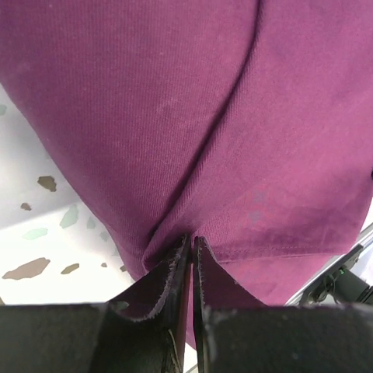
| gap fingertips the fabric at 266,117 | 2.6in |
